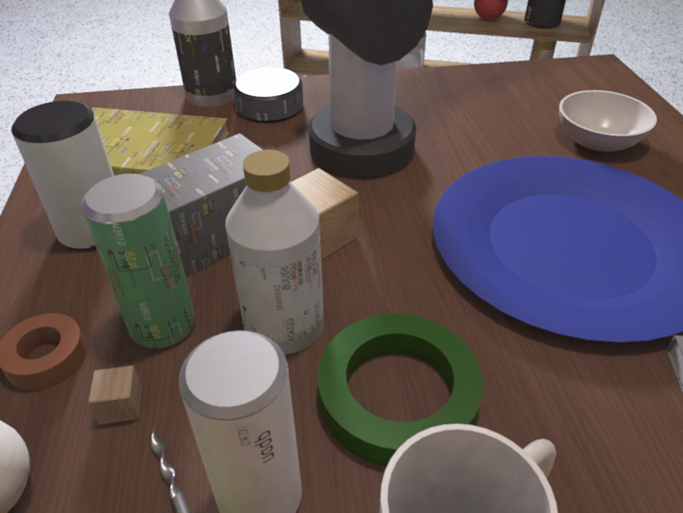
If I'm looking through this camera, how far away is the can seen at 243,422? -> 278 millimetres
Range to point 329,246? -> 542 millimetres
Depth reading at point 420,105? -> 758 millimetres
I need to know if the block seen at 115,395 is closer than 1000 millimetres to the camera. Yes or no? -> yes
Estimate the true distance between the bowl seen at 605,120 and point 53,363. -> 637 millimetres
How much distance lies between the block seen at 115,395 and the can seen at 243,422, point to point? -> 169 millimetres
